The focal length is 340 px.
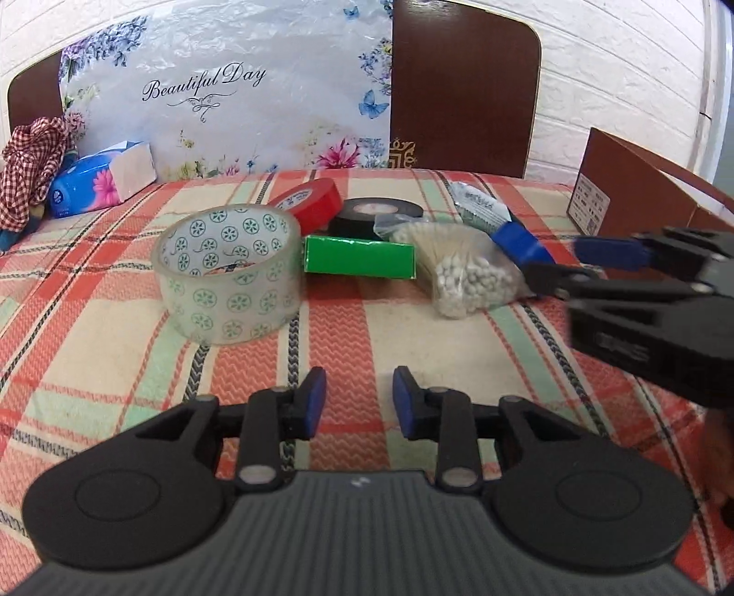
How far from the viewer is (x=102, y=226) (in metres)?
0.278

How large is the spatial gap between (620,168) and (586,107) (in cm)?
29.3

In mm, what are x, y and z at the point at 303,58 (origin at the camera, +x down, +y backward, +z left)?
(-285, -333, 65)

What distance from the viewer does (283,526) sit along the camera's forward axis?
0.153 feet

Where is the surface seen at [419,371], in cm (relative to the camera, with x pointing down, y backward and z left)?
(3.7, -16.6, -3.1)

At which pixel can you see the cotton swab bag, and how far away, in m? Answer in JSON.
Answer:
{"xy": [458, 271], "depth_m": 0.190}

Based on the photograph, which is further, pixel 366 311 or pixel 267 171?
pixel 267 171

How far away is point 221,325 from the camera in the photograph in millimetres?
164

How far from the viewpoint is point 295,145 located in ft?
1.313

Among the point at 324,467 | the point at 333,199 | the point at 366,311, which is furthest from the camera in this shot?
the point at 333,199

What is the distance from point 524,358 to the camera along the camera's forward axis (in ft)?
0.571

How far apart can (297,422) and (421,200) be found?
0.281 metres

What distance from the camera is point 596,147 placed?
0.256 m

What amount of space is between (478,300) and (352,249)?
8.2 cm

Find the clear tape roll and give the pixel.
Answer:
(229, 271)

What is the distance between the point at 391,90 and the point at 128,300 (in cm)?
36.6

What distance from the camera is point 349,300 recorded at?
0.681 feet

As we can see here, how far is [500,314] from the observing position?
0.204m

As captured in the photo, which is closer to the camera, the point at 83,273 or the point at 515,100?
the point at 83,273
